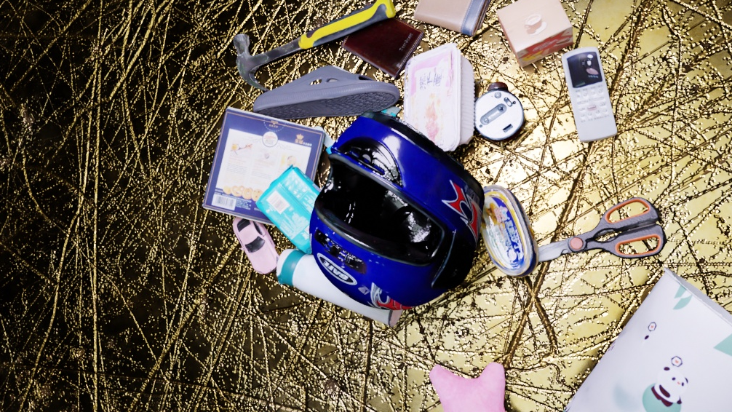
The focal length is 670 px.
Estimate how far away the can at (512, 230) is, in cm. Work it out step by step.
Opposite edges: (491, 185), (521, 276)
True span parallel to the image plane ≈ 15.0 cm
Span in pixels = √((521 - 491)² + (276 - 185)²) = 96 px
Distance = focal length × true span / span in pixels = 670 × 15.0 / 96 = 104.7 cm
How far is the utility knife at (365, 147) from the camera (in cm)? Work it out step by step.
Opposite edges: (396, 107), (396, 185)
True span parallel to the image plane ≈ 13.7 cm
Span in pixels = 185 - 107 = 78 px
Distance = focal length × true span / span in pixels = 670 × 13.7 / 78 = 117.7 cm
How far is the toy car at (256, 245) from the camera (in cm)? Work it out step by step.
Opposite edges: (237, 216), (266, 274)
True span parallel to the image plane ≈ 11.5 cm
Span in pixels = √((266 - 237)² + (274 - 216)²) = 65 px
Distance = focal length × true span / span in pixels = 670 × 11.5 / 65 = 118.5 cm
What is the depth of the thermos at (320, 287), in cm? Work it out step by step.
Opposite edges: (277, 261), (402, 311)
True span parallel to the image plane ≈ 22.6 cm
Span in pixels = √((402 - 277)² + (311 - 261)²) = 135 px
Distance = focal length × true span / span in pixels = 670 × 22.6 / 135 = 112.2 cm
